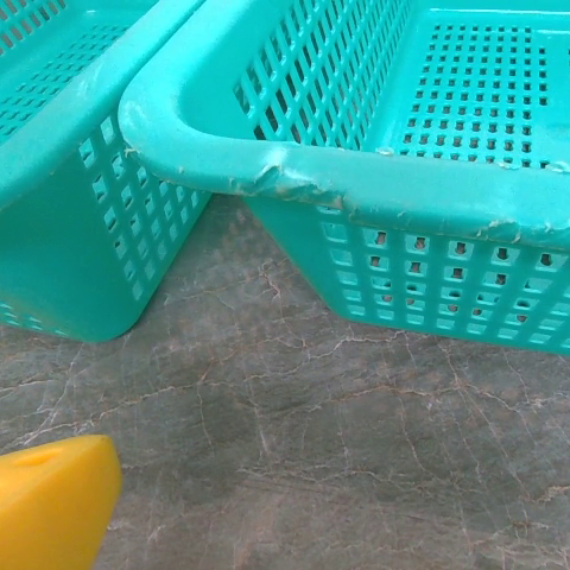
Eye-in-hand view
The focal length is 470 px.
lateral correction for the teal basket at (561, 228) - right
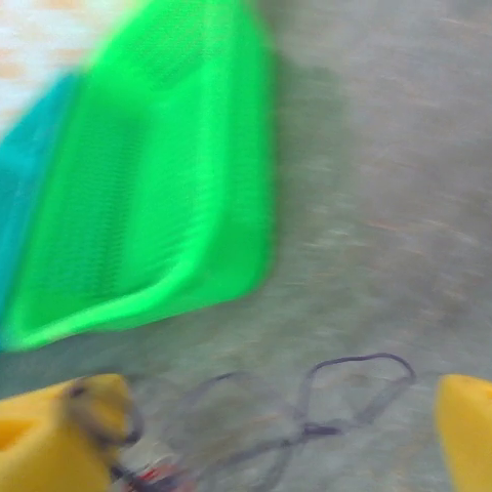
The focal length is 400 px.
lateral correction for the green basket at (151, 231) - left
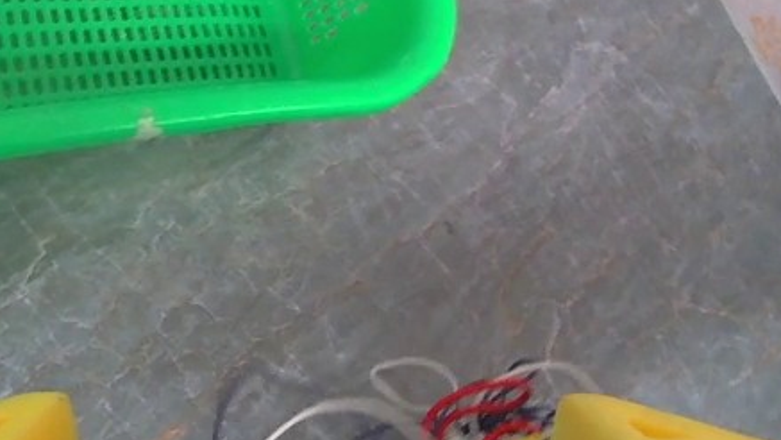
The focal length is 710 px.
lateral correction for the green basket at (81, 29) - left
